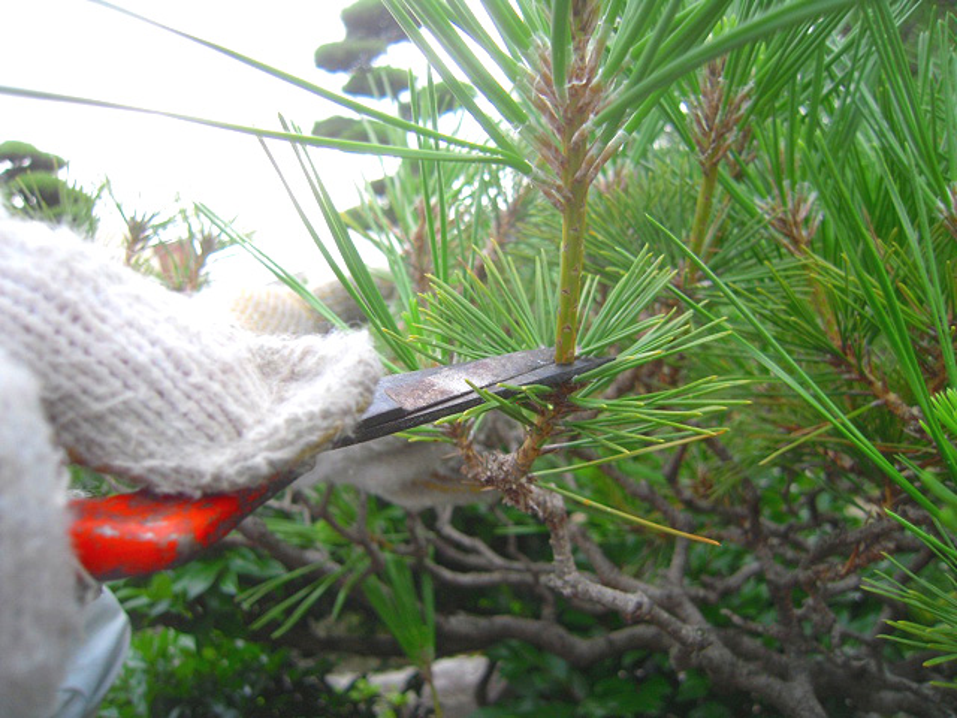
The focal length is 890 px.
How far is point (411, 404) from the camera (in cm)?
26.9
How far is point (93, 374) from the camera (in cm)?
21.4
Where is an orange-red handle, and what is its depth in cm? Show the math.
Position in the image: (154, 528)
Edges: (74, 546), (283, 485)
Span in pixels = √((283 - 74)² + (546 - 485)²) = 218 px
True span ≈ 5.3 cm
Distance from the camera = focal length · true span / span in pixels = 890 · 5.3 / 218 = 21.6 cm
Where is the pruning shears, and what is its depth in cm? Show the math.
Position in the image: (214, 515)
Edges: (79, 560), (604, 358)
Span in pixels = √((604 - 79)² + (560 - 358)²) = 563 px
True span ≈ 14.1 cm
Distance from the camera = focal length · true span / span in pixels = 890 · 14.1 / 563 = 22.3 cm
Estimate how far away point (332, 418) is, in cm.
22.7
